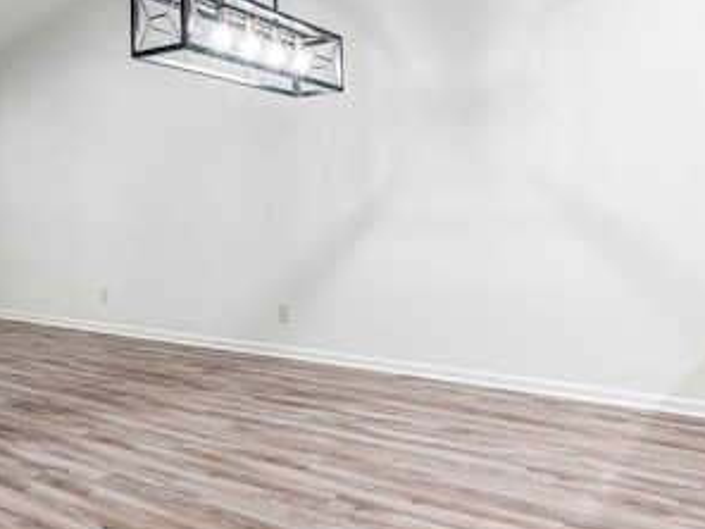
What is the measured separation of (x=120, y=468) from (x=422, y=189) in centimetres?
269

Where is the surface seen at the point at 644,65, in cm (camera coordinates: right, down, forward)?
(163, -114, 421)

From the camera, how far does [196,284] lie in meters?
5.72

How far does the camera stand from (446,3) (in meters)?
4.66

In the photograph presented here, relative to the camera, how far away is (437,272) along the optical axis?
4.78m

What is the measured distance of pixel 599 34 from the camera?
169 inches

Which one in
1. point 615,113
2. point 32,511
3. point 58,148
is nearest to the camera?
point 32,511

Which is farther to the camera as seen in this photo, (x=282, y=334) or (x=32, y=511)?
(x=282, y=334)

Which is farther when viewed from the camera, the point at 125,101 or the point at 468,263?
the point at 125,101

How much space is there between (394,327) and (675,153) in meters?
2.00

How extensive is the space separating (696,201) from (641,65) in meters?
0.83

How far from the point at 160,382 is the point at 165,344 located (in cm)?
125

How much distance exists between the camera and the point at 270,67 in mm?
3455

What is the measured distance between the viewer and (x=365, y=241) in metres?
4.99

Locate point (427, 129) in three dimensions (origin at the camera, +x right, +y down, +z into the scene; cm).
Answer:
(48, -91, 476)

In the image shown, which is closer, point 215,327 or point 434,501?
point 434,501

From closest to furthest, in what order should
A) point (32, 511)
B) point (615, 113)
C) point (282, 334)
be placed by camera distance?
point (32, 511)
point (615, 113)
point (282, 334)

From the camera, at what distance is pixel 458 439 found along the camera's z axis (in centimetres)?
362

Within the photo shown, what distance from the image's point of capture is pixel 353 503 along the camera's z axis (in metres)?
2.81

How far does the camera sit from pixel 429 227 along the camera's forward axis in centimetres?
478

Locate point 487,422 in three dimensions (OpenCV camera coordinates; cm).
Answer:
(69, 84, 391)

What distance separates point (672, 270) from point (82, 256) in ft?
15.9

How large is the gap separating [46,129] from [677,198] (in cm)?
542
